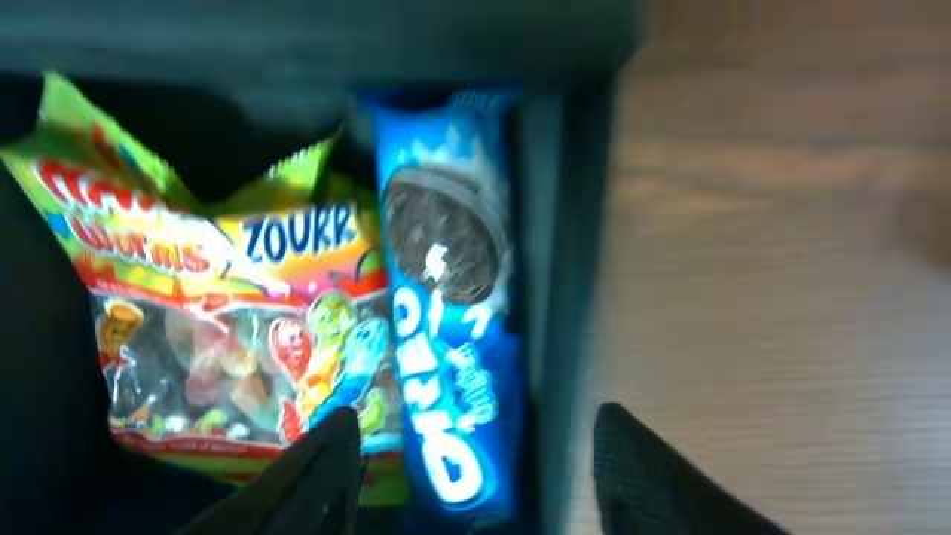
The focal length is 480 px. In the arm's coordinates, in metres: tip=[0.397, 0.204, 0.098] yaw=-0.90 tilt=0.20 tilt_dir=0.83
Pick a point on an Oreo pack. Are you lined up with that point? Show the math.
Oreo pack: pixel (443, 321)
Going straight down, the gripper lands at: (478, 325)
Offset right in the picture ≈ -0.012 m
Offset up in the picture ≈ 0.002 m
Picture right, in the arm's axes = (cos(yaw), sin(yaw)) = (cos(-0.90), sin(-0.90)) = (0.622, -0.783)
Picture up, in the arm's axes = (-sin(yaw), cos(yaw)) = (0.783, 0.622)
Move = offset right * picture right + offset up * picture up = -0.012 * (0.622, -0.783) + 0.002 * (0.783, 0.622) = (-0.006, 0.011) m
New position = tip + move = (0.397, 0.204) + (-0.006, 0.011) = (0.391, 0.215) m
Length of the move = sqrt((-0.006)^2 + 0.011^2) = 0.013 m
Lined up (within 0.02 m)? 0.013 < 0.02, so yes
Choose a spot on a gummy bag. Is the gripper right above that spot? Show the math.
Gummy bag: pixel (223, 321)
Going straight down, the gripper lands at: (478, 325)
Offset right in the picture ≈ -0.087 m
Offset up in the picture ≈ -0.001 m
Picture right, in the arm's axes = (cos(yaw), sin(yaw)) = (cos(-0.90), sin(-0.90)) = (0.622, -0.783)
Picture up, in the arm's axes = (-sin(yaw), cos(yaw)) = (0.783, 0.622)
Move = offset right * picture right + offset up * picture up = -0.087 * (0.622, -0.783) + (-0.001) * (0.783, 0.622) = (-0.055, 0.067) m
New position = tip + move = (0.397, 0.204) + (-0.055, 0.067) = (0.342, 0.271) m
Length of the move = sqrt((-0.055)^2 + 0.067^2) = 0.087 m
Lined up (within 0.02 m)? 0.087 >= 0.02, so no
